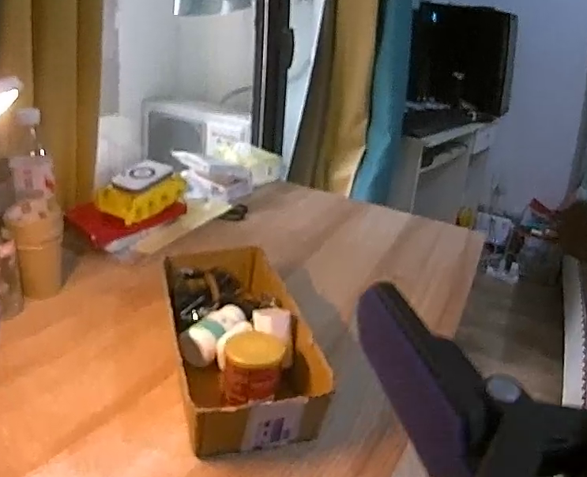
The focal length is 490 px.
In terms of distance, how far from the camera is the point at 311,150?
1475 mm

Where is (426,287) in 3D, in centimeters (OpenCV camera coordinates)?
(19.2, 7.3, 67.7)

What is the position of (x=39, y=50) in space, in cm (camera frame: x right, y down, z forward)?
(-33.7, -25.0, 55.2)

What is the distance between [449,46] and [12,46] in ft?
6.09

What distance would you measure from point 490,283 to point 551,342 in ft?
1.50

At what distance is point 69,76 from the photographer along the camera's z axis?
60.3cm

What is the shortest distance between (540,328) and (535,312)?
0.387ft

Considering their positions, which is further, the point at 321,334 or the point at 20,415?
the point at 321,334

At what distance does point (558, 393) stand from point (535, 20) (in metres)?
1.58

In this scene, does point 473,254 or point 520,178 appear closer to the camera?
point 473,254

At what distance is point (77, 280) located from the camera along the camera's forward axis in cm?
60.8

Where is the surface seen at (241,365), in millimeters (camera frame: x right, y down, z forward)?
(-42, 112, 417)

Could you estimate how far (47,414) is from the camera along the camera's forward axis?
398 millimetres

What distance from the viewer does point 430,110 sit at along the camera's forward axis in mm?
1735

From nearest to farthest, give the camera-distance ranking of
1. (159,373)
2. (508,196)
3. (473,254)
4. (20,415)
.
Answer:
(20,415), (159,373), (473,254), (508,196)

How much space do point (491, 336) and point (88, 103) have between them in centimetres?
163.8

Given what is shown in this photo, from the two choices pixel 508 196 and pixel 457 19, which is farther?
pixel 508 196

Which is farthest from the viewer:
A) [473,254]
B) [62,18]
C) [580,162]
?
[580,162]

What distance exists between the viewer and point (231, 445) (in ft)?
1.29

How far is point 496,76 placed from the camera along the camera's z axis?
1.85m

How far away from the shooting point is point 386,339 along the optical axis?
0.356 ft

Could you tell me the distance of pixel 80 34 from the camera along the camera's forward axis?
590 mm

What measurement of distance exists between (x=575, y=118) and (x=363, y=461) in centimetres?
219.3
